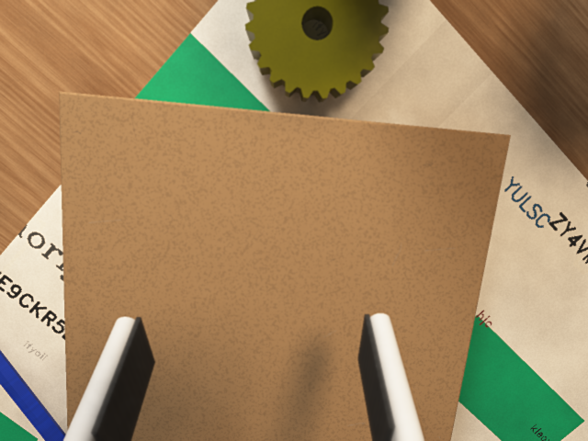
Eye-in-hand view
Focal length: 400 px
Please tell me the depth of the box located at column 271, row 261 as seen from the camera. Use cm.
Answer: Around 16.5cm.
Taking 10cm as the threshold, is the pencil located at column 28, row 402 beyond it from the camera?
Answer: Yes.
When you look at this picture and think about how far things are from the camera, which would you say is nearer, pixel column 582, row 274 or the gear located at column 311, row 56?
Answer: The gear located at column 311, row 56.
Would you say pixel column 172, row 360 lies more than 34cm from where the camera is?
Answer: No.
